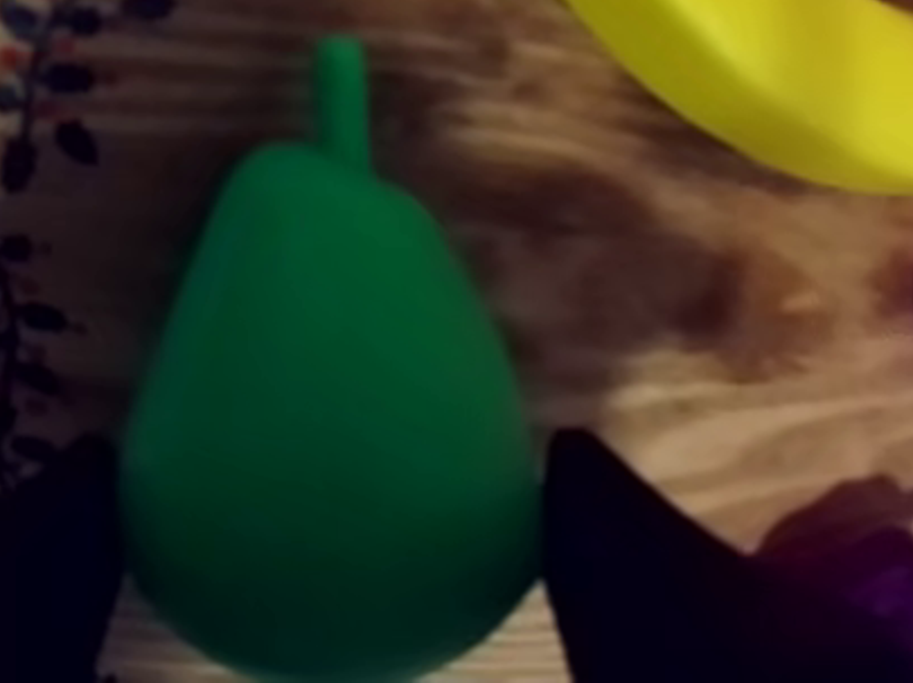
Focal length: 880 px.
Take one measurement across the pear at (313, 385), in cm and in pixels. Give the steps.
True size ≈ 5.2 cm
Edge pixels: (123, 478), (480, 305)
Size in the image = √((480 − 123)² + (478 − 305)²) = 397 px
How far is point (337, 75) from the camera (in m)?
0.12
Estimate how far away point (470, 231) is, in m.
0.14
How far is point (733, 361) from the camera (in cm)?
16.0
